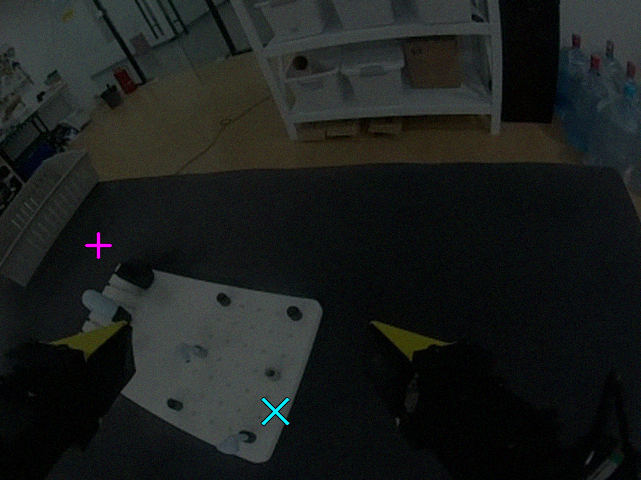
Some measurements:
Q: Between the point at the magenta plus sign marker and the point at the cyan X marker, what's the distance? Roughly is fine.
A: I'd say 41 centimeters.
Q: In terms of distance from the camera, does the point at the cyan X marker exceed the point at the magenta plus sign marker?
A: No.
